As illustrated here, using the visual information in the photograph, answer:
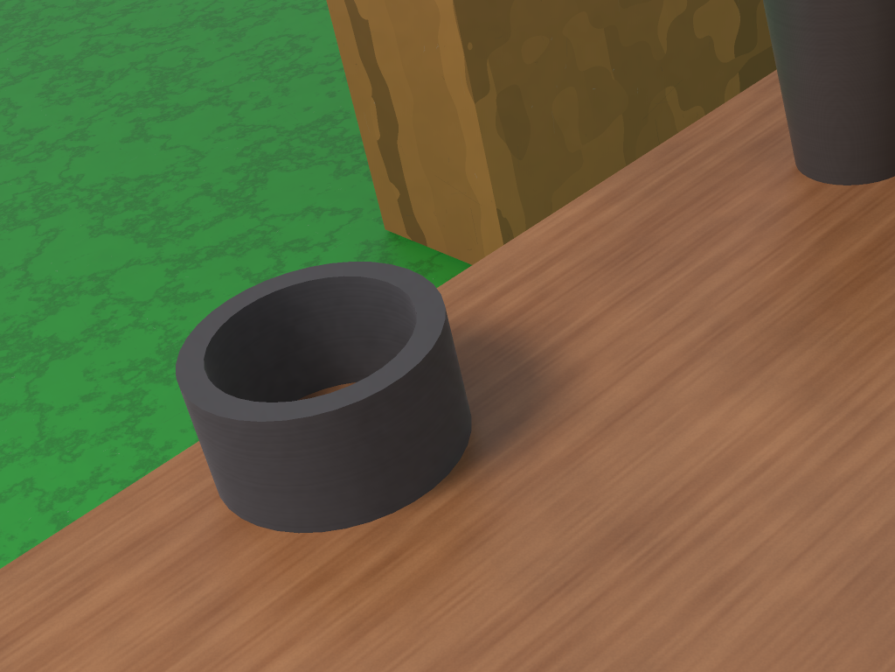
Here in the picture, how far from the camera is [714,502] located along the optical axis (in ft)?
1.551

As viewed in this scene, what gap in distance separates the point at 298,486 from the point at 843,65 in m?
0.275

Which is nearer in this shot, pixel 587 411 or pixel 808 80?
pixel 587 411

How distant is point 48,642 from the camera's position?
1.578ft

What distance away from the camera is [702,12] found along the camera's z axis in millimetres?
2079

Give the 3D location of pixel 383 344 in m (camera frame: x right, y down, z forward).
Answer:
(-0.024, 0.003, 0.555)

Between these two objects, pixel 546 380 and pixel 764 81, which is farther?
pixel 764 81

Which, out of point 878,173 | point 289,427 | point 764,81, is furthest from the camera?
point 764,81

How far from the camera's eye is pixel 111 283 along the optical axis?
2.221 meters

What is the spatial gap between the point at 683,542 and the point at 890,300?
14.6 cm

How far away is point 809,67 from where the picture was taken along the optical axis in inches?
23.25

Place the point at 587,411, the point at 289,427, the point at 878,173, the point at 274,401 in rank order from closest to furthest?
the point at 289,427
the point at 587,411
the point at 274,401
the point at 878,173

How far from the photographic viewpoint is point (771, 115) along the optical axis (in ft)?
2.244

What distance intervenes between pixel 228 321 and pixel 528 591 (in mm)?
155

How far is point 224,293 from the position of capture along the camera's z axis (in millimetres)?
2126

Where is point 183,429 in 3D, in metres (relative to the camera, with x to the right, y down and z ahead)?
(-0.333, 0.117, 1.861)

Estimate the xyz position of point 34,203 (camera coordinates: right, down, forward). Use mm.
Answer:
(-702, -225, 2514)

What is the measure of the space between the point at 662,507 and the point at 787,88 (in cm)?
21.9

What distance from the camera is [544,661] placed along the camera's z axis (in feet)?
1.414

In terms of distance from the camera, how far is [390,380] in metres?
0.481

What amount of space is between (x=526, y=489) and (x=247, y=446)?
0.309 feet

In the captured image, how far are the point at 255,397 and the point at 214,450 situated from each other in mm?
56

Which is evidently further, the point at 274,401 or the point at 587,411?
the point at 274,401
